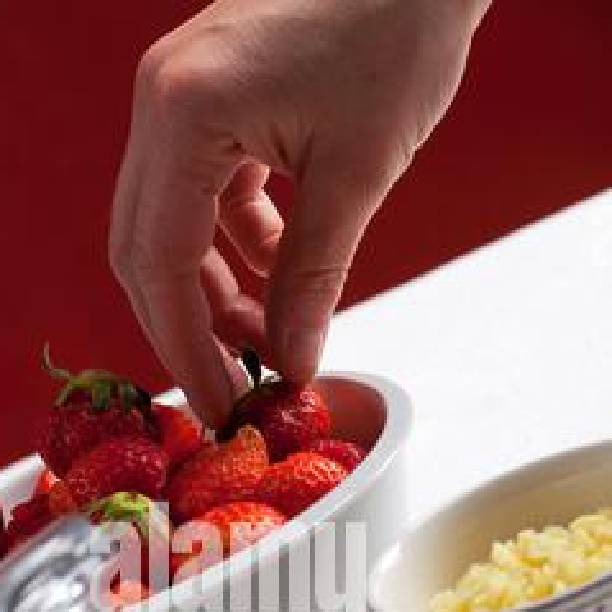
Let me know the depth of the strawberry at (90,413).
Answer:
0.85 m
To pick up the strawberry at (90,413), how wide is it across?
Answer:
0.03 m
